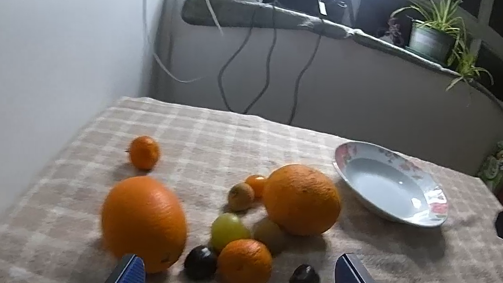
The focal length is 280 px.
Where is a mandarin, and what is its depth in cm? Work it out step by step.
Position in the image: (245, 264)
Edges: (218, 265), (272, 265)
Size in the image = 272 - 218 = 54 px
Physical size ≈ 3.9 cm
Depth = focal length · physical size / size in the image = 280 · 3.9 / 54 = 20.2 cm
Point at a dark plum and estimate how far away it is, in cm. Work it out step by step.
Position in the image: (201, 263)
Edges: (183, 262), (216, 262)
Size in the image = 216 - 183 = 33 px
Physical size ≈ 2.5 cm
Depth = focal length · physical size / size in the image = 280 · 2.5 / 33 = 21.2 cm
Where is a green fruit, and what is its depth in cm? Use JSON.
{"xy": [229, 230], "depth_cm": 22.1}
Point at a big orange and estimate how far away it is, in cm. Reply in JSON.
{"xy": [144, 222], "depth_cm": 17.3}
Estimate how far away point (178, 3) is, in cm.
58.5
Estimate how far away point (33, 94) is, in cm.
24.0
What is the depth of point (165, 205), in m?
0.19
